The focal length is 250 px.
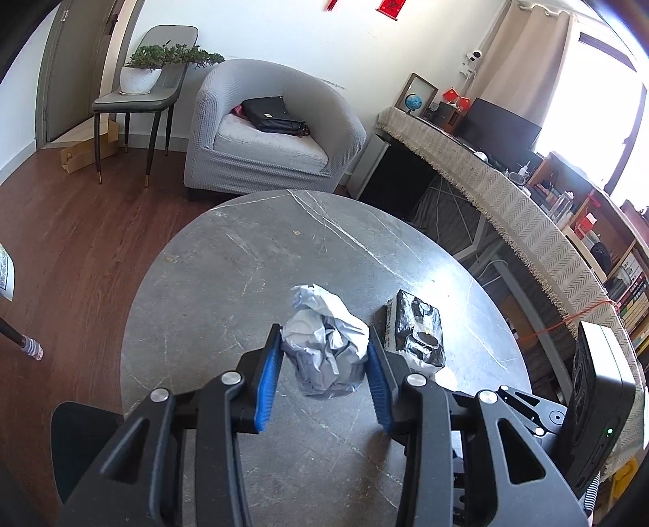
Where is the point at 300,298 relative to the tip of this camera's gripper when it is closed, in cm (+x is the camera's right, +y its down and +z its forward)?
(-1.0, -2.1, -1.8)

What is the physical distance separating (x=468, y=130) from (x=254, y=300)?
1781mm

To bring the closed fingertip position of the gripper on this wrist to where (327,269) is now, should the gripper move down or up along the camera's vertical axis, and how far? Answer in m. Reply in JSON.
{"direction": "up", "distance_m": 0.034}

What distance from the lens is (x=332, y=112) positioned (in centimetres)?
98.8

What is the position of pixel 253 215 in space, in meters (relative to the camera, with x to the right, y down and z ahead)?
(-0.073, -0.056, 0.254)

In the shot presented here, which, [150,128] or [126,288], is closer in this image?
[126,288]

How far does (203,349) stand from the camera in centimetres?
14.1

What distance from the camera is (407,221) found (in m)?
1.675

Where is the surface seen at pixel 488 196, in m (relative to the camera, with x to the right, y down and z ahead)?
(0.657, -0.283, 0.793)

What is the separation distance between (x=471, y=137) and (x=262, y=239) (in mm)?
1687

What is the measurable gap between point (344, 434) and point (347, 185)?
1.731 metres

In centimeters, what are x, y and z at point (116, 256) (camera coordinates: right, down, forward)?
(-72.8, -4.3, 65.8)

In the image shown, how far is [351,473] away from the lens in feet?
0.386

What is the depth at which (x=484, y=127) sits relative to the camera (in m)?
1.149

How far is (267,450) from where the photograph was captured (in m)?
0.113

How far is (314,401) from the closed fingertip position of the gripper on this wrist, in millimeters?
55

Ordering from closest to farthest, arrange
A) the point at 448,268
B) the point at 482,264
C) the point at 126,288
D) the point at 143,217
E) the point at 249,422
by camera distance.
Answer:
the point at 249,422 → the point at 448,268 → the point at 126,288 → the point at 143,217 → the point at 482,264

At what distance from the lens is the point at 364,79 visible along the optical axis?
1.205 meters

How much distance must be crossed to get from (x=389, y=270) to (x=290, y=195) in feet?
0.519

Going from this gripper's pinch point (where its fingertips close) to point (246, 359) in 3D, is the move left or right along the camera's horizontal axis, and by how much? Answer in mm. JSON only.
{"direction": "left", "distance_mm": 29}

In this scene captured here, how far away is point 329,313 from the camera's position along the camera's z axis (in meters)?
0.104

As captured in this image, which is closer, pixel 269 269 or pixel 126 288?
pixel 269 269

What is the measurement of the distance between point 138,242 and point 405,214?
165.7 centimetres

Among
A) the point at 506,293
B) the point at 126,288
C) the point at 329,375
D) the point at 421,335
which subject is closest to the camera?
the point at 329,375

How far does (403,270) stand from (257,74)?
1.276 m

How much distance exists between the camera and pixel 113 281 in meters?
0.598

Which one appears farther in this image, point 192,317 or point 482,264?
point 482,264
